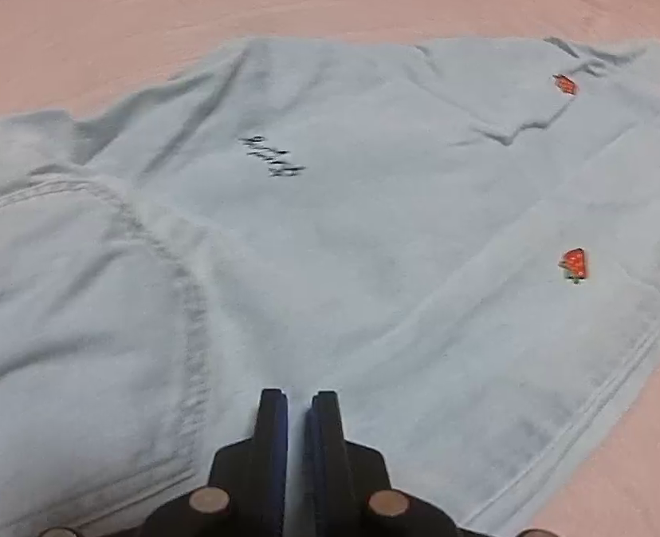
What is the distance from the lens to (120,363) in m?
0.115

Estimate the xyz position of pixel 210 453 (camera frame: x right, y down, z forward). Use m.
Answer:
(-0.028, 0.044, 0.108)

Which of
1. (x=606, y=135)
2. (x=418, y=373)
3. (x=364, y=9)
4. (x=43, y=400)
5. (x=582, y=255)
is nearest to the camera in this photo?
(x=43, y=400)

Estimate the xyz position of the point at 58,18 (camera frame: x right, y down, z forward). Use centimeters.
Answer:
(-19.0, -18.0, 27.6)

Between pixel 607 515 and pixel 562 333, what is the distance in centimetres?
6.2

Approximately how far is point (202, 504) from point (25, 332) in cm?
7.4

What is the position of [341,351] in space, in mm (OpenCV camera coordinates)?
(3, 23, 133)

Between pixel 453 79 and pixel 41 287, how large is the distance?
0.721 ft

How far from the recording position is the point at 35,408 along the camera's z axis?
102mm

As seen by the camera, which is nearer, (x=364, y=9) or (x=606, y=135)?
(x=606, y=135)

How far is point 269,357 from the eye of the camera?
0.128m

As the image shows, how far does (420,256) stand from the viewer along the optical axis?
0.529 ft

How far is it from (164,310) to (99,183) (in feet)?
0.175

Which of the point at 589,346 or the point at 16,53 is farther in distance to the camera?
the point at 16,53

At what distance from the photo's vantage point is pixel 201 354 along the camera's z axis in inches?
4.87

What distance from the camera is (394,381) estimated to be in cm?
13.0

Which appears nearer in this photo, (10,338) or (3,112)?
(10,338)

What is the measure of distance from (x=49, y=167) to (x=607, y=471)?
204 millimetres

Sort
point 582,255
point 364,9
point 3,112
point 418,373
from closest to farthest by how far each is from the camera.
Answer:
point 418,373
point 582,255
point 3,112
point 364,9

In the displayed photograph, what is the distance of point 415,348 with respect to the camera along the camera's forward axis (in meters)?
0.138

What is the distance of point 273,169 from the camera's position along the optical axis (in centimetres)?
17.7

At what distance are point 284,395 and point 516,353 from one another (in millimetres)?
73

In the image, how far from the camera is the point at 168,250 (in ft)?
0.467
